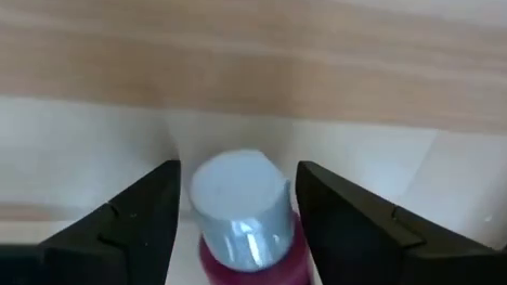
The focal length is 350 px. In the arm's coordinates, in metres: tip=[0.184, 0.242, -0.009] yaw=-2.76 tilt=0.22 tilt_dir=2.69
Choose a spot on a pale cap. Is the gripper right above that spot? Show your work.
Pale cap: at (241, 232)
Going straight down, the gripper lands at: (240, 174)
Error right in the image: about -0.006 m
Error up in the image: about 0.004 m
Image right, in the arm's axes = (cos(yaw), sin(yaw)) = (cos(-2.76), sin(-2.76)) = (-0.928, -0.372)
Image up, in the arm's axes = (-sin(yaw), cos(yaw)) = (0.372, -0.928)
Move = error right * image right + error up * image up = -0.006 * (-0.928, -0.372) + 0.004 * (0.372, -0.928) = (0.007, -0.001) m
New position = tip + move = (0.184, 0.242) + (0.007, -0.001) = (0.191, 0.241) m
Length of the move = sqrt(0.007^2 + (-0.001)^2) = 0.007 m
Lined up (within 0.02 m)? 0.007 < 0.02, so yes
